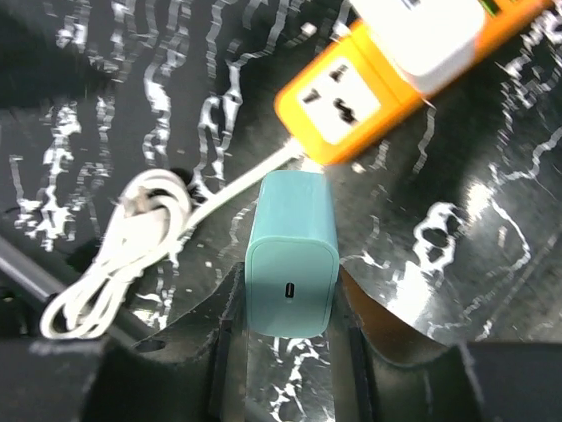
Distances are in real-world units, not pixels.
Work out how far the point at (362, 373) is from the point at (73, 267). Going straight from the point at (362, 373) to the point at (73, 267) covers 34.9 centimetres.
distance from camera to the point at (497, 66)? Along the camera's viewing axis, the point at (497, 66) is 20.5 centimetres out.
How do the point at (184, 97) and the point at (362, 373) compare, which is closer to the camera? Of the point at (184, 97) and the point at (362, 373), the shallower in depth is the point at (362, 373).
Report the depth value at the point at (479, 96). The estimated depth of the point at (479, 96) from the camera is 21.1 centimetres.
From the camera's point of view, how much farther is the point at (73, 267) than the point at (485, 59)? Compared with the point at (485, 59), the point at (73, 267) is farther from the lens by 14.7 centimetres.
